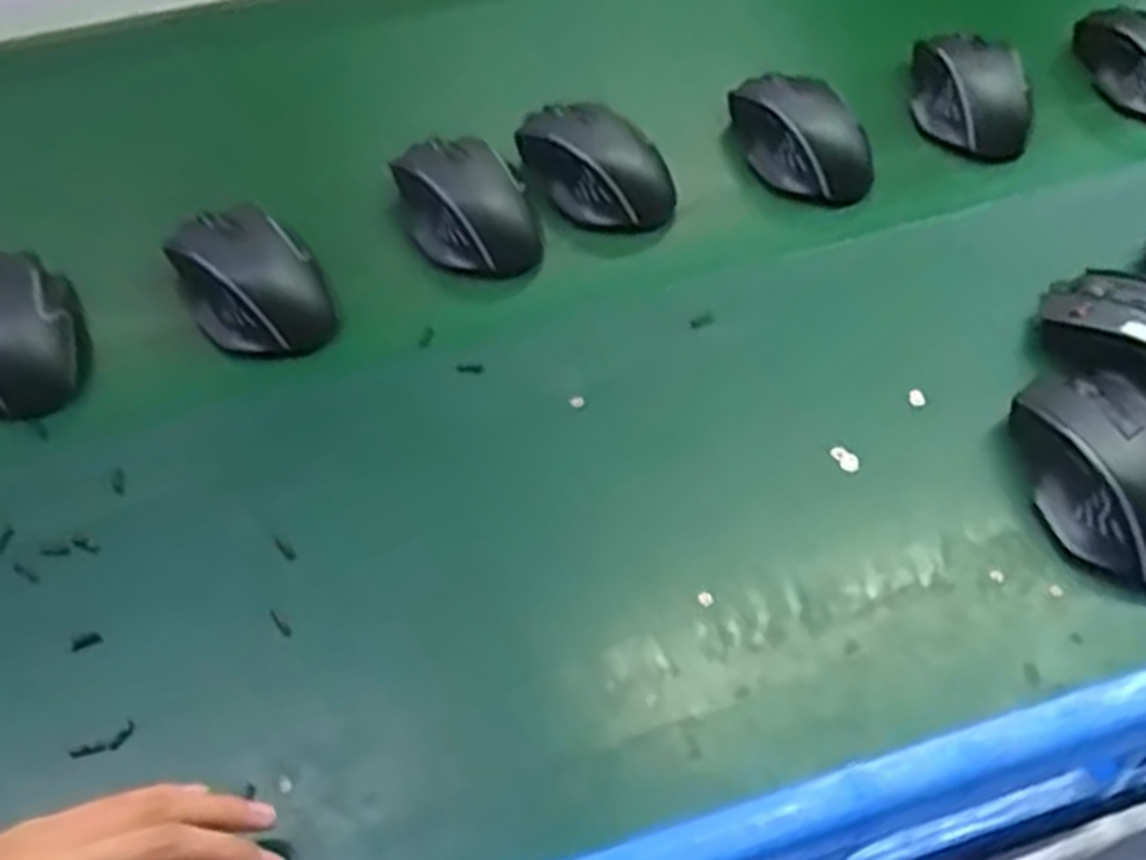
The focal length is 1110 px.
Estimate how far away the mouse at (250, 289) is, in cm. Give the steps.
Edge pixels: (226, 208), (290, 355)
Real size: about 9.4 cm
Apparent size = sqrt((290 - 226)^2 + (355 - 208)^2) = 160 px
Depth = focal length * real size / apparent size = 1110 * 9.4 / 160 = 65.2 cm
